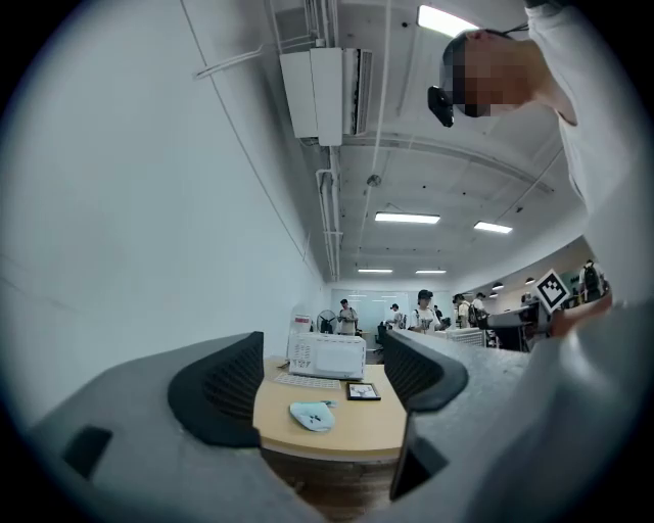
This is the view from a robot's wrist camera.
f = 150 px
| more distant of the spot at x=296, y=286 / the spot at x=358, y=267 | The spot at x=358, y=267 |
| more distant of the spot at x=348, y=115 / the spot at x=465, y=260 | The spot at x=465, y=260 |
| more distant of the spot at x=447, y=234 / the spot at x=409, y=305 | The spot at x=409, y=305 |
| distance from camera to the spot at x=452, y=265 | 5.13m |
